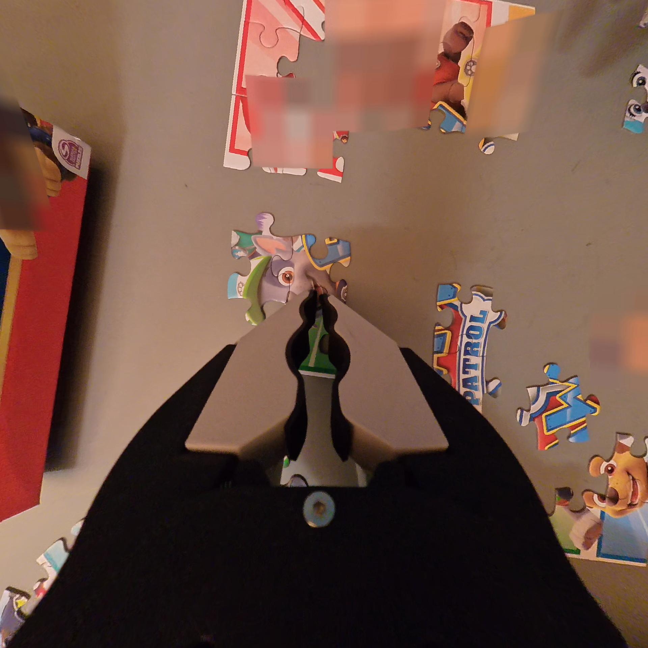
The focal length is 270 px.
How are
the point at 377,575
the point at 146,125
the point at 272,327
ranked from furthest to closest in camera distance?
the point at 146,125 → the point at 272,327 → the point at 377,575

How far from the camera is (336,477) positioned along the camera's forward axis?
0.158 metres

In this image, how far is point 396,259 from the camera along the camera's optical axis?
158mm

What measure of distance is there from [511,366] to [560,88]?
0.166 m

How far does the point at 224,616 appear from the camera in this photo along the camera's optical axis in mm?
39

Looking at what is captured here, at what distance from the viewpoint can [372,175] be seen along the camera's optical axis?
156 mm

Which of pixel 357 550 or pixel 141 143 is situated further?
pixel 141 143

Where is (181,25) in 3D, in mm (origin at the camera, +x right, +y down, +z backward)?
(-78, -164, -149)

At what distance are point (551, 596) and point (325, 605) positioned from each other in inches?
1.33

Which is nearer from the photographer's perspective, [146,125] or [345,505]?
[345,505]

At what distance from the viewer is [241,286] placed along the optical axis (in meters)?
0.154

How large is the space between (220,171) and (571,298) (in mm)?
218

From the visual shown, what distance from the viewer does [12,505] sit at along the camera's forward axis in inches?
4.93

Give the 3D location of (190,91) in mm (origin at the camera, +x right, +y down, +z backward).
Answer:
(-74, -128, -150)

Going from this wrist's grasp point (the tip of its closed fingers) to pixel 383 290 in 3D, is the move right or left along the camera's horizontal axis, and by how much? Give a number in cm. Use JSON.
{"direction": "right", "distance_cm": 3.5}

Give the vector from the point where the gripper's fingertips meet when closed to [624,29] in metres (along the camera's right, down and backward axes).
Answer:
(0.177, -0.159, -0.008)

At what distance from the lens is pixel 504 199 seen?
0.160m

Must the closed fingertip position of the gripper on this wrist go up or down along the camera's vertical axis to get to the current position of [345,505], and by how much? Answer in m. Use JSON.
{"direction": "down", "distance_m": 0.048}

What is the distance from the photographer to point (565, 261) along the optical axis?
0.162 m

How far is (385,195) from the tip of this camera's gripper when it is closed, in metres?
0.070

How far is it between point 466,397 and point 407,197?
0.400ft

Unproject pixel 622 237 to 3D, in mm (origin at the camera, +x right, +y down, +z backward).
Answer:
(180, -52, -163)

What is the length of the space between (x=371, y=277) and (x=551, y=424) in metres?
0.140

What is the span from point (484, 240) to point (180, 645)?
0.628 ft

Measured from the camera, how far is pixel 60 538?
0.492 ft

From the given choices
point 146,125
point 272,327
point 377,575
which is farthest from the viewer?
point 146,125

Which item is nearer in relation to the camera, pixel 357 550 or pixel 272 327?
pixel 357 550
